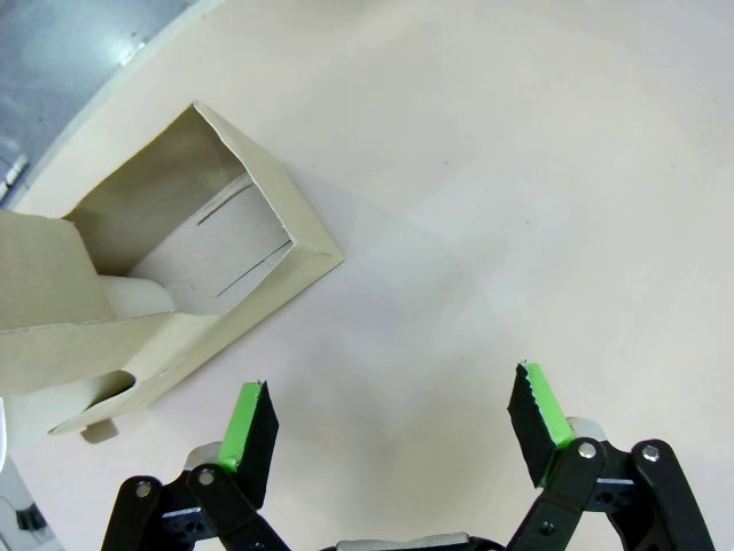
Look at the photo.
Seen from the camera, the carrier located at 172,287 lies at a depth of 0.257m.
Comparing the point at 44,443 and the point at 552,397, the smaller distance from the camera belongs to the point at 552,397.
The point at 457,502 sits 0.225m from the camera.
